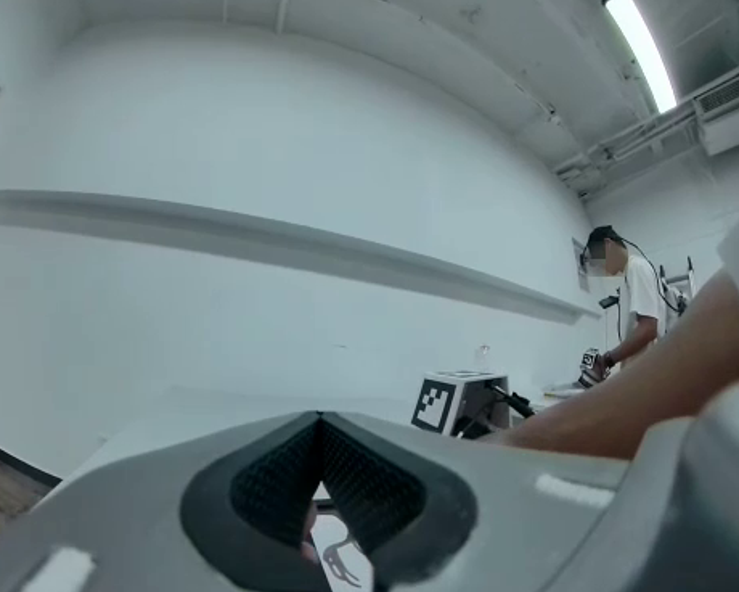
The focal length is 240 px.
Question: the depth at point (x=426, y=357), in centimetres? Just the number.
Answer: 131.6

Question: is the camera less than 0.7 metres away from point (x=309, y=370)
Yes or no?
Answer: no

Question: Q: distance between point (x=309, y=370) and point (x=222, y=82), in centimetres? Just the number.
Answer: 153.5

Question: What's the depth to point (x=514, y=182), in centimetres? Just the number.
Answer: 184.6

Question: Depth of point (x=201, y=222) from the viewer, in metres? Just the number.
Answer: 0.862

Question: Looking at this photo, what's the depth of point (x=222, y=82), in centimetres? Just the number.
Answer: 84.9

